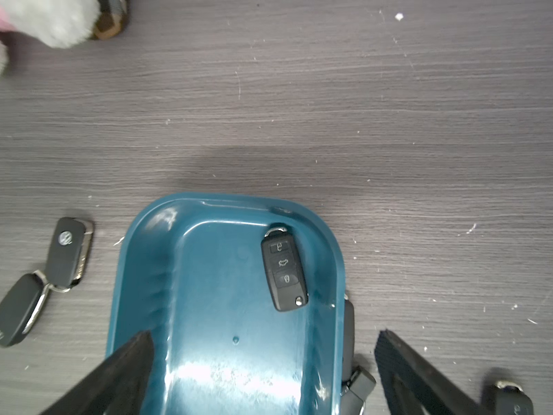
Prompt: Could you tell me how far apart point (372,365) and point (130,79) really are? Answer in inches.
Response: Around 14.6 inches.

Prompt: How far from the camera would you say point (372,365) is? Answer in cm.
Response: 21.5 centimetres or so.

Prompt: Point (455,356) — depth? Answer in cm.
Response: That's 21.1 centimetres.

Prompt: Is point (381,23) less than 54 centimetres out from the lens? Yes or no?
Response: Yes.

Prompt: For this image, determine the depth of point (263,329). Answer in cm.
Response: It's roughly 21.9 centimetres from the lens.

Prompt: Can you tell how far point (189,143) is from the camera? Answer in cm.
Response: Roughly 24.6 centimetres from the viewpoint.

